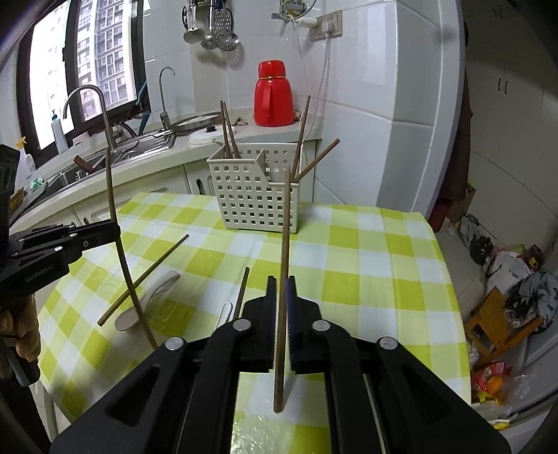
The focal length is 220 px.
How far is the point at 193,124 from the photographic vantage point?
65.6 centimetres

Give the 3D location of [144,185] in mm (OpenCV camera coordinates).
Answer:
(-422, -142, 562)

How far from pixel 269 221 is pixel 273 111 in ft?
1.417

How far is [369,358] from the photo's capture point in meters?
0.064

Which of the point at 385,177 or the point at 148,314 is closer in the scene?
the point at 148,314

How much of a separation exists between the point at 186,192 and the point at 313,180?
1.529ft

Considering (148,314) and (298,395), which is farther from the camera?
(148,314)

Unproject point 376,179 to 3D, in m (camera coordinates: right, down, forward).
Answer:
(0.242, -0.130, 0.495)

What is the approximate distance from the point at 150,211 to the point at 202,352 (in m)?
0.518

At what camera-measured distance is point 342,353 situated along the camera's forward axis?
62mm

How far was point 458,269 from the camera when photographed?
1146mm

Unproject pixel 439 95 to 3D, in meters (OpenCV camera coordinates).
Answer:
(0.421, -0.358, 0.363)

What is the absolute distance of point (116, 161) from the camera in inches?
26.02

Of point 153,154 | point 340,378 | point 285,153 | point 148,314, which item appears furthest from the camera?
point 153,154

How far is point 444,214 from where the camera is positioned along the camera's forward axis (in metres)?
0.639

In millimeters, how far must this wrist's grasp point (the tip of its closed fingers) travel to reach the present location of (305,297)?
178

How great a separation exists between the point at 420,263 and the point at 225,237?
36.5 cm

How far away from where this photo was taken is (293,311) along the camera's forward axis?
90 mm

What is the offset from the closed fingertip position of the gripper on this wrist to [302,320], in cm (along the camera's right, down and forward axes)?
(0.8, 0.1, -4.5)

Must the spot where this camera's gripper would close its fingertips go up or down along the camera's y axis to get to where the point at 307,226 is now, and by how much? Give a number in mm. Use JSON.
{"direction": "up", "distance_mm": 44}

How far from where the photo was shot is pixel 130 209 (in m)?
0.494

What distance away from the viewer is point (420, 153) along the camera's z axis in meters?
0.469

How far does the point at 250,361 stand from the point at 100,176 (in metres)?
0.717

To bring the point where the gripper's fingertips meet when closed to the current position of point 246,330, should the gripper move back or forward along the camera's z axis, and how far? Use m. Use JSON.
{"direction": "back", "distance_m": 0.054}

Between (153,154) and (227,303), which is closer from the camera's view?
(227,303)

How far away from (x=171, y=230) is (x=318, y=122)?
0.552m

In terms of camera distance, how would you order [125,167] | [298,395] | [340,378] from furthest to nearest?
[125,167] → [298,395] → [340,378]
